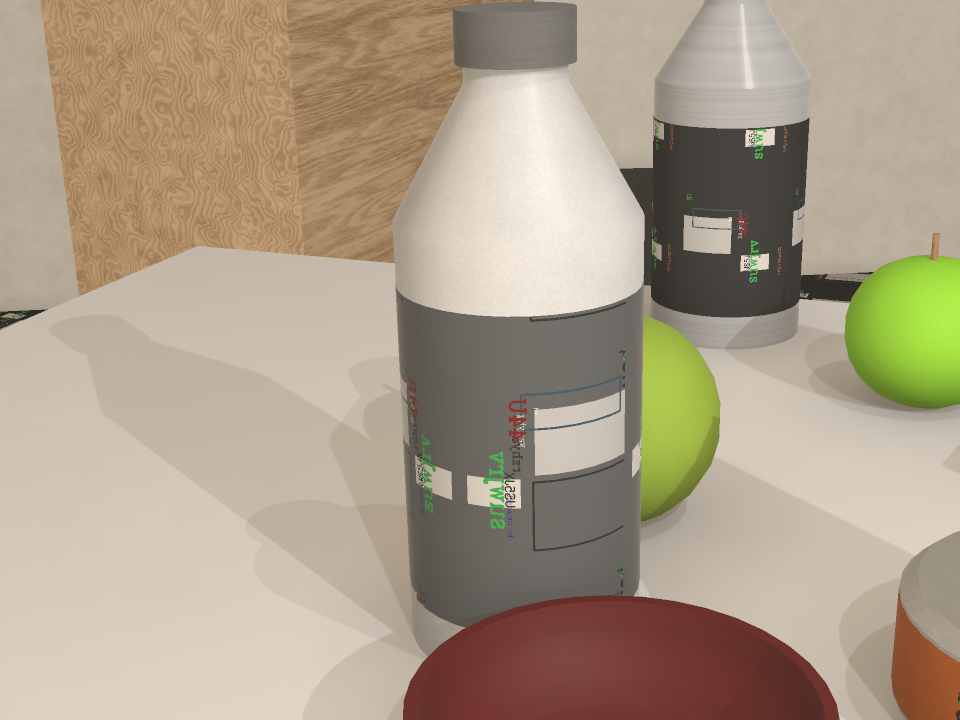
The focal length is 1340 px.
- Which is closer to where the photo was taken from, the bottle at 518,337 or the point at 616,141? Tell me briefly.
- Pretty sure it's the bottle at 518,337.
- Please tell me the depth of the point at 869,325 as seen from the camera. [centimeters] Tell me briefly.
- The point at 869,325 sits about 50.8 cm away.
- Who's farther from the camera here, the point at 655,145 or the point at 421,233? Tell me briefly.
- The point at 655,145 sits farther back.
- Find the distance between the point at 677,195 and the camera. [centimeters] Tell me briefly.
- About 58.5 cm.
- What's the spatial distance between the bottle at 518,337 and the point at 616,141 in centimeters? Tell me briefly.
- ~347.2 cm
